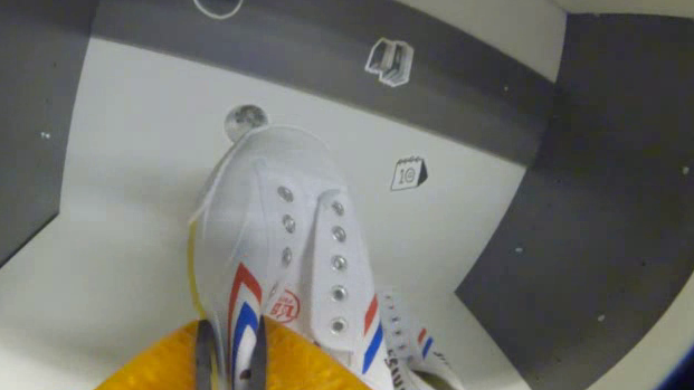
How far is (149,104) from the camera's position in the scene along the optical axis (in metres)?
0.23

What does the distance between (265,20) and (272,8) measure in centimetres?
1.2

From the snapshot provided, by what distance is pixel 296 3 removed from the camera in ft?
0.75

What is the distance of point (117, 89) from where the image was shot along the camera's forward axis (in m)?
0.21

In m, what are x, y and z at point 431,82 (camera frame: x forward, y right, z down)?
(0.295, 0.080, -0.106)

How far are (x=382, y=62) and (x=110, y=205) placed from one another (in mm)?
267

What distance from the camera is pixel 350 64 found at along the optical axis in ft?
0.87

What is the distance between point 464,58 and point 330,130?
5.81 inches

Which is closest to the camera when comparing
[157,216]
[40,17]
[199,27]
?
[40,17]

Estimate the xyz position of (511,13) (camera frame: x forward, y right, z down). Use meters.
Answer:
(0.292, 0.185, -0.188)

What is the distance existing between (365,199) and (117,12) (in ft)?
0.91

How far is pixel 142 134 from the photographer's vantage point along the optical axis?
0.24 m

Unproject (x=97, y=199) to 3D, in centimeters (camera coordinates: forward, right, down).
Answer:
(24.6, -20.5, 1.1)

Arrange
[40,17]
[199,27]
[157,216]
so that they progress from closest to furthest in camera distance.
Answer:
[40,17] → [199,27] → [157,216]

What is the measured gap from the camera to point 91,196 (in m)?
0.24

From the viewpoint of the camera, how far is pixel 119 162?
0.789 feet

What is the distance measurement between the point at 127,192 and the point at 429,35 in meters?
0.30

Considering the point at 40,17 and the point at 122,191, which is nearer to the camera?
the point at 40,17

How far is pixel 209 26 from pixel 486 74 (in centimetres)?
25.6

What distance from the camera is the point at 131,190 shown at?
9.99 inches

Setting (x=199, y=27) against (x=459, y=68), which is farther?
(x=459, y=68)

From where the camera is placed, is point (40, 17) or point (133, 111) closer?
point (40, 17)

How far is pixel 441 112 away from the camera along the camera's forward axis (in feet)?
1.02
